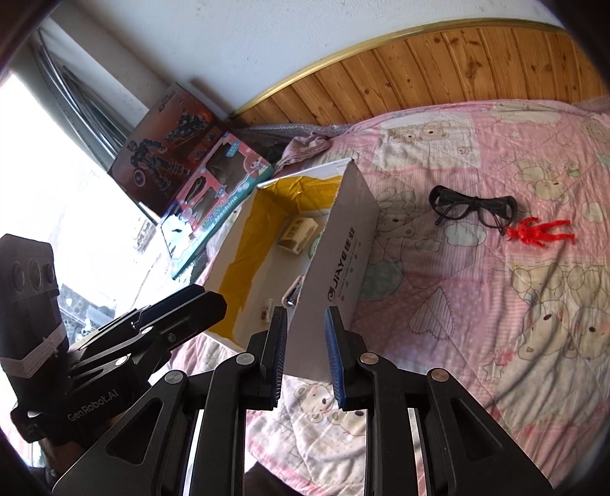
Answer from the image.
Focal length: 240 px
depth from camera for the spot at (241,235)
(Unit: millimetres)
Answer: 448 millimetres
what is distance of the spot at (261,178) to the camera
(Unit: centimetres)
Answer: 65.5 centimetres
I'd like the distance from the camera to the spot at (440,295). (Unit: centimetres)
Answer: 26.3 centimetres
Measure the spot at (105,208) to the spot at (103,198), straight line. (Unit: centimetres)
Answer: 25.6 centimetres
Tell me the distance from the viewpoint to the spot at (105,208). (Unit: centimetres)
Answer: 362.0 centimetres
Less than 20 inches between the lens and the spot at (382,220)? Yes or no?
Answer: yes
